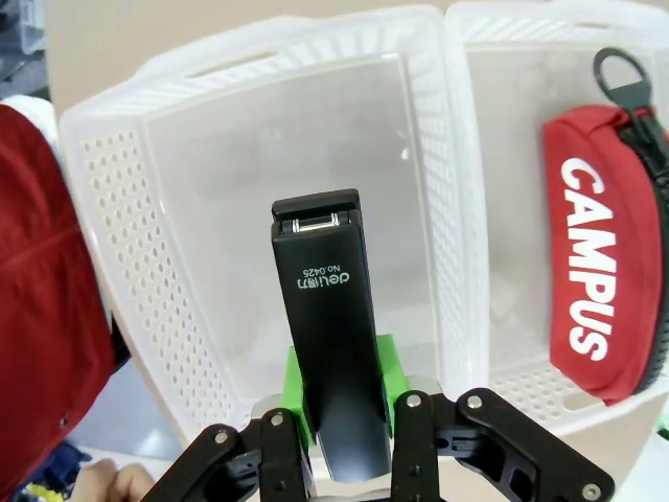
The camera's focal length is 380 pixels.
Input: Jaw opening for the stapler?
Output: 1.0 inches
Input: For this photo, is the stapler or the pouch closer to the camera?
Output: The stapler
